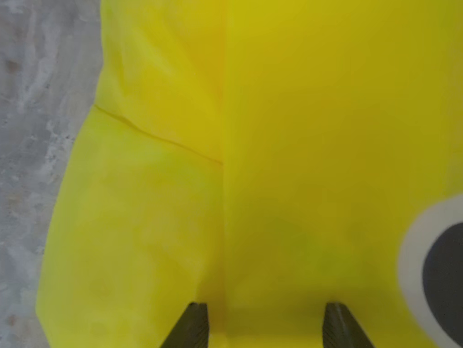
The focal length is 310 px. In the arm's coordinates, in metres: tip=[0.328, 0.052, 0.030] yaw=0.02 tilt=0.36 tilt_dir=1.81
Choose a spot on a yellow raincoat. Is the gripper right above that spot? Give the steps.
Yellow raincoat: pixel (361, 42)
Spot straight below the gripper: (269, 310)
Offset right in the image ~ 0.027 m
Offset up in the image ~ 0.077 m
Image right, in the arm's axes = (cos(yaw), sin(yaw)) = (cos(0.02), sin(0.02)) = (1.000, 0.020)
Image up, in the arm's axes = (-sin(yaw), cos(yaw)) = (-0.020, 1.000)
Move = offset right * image right + offset up * image up = 0.027 * (1.000, 0.020) + 0.077 * (-0.020, 1.000) = (0.025, 0.078) m
Goal = tip + move = (0.328, 0.052) + (0.025, 0.078) = (0.353, 0.130) m
Length of the move = sqrt(0.025**2 + 0.078**2) = 0.082 m
Lined up (within 0.02 m)? 0.082 >= 0.02, so no
